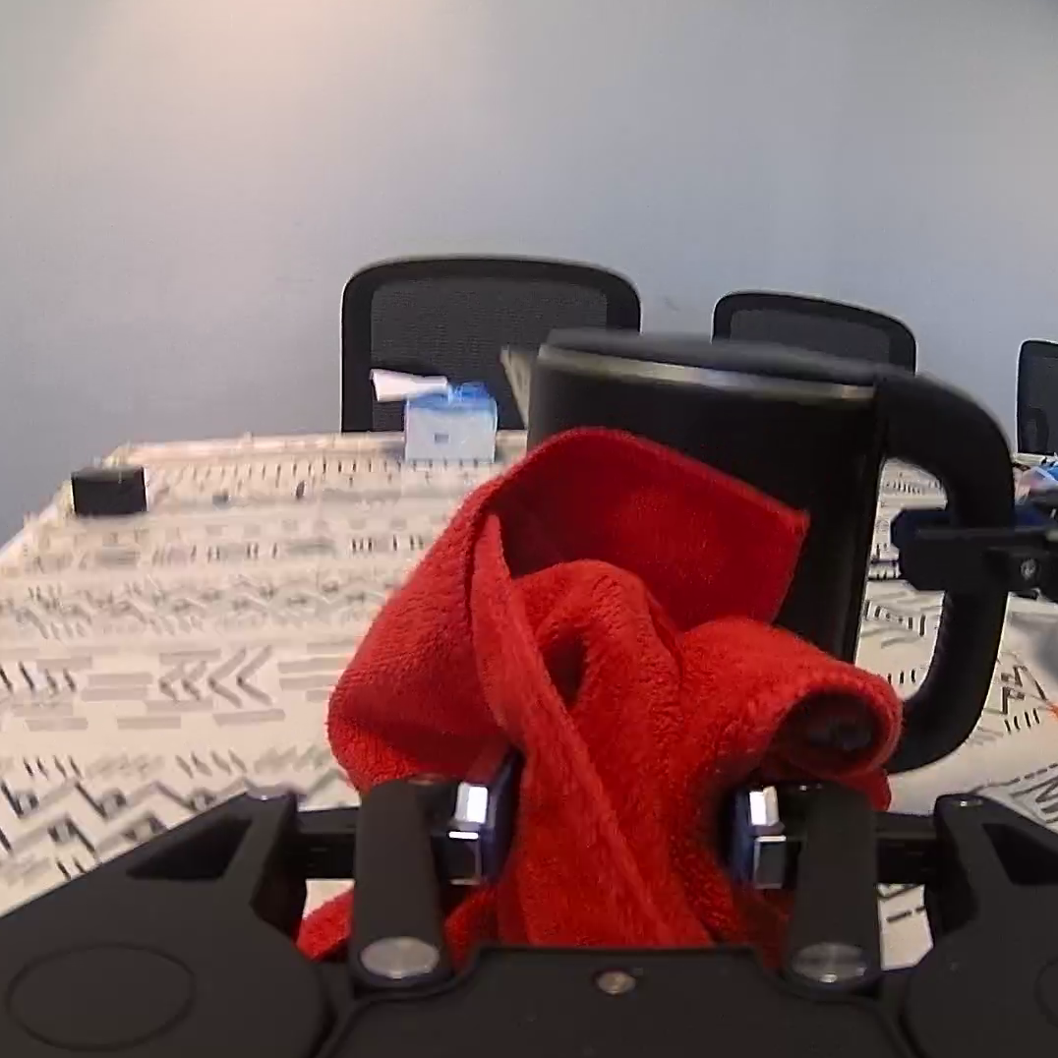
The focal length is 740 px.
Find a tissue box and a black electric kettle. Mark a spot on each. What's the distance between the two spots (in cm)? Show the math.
Tissue box: pixel (444, 426), depth ≈ 75.5 cm
Black electric kettle: pixel (804, 426), depth ≈ 18.6 cm
Difference across the image ≈ 26.1 cm
Depth difference = 75.5 − 18.6 = 56.9 cm
Distance = √(difference across the image² + depth difference²) = √(26.1² + 56.9²) = 62.6 cm
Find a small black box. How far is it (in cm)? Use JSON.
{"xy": [100, 493], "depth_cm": 51.0}
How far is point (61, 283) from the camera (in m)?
1.221
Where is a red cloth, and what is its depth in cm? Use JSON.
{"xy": [586, 617], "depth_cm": 11.7}
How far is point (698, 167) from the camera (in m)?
1.650
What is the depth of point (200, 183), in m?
1.282
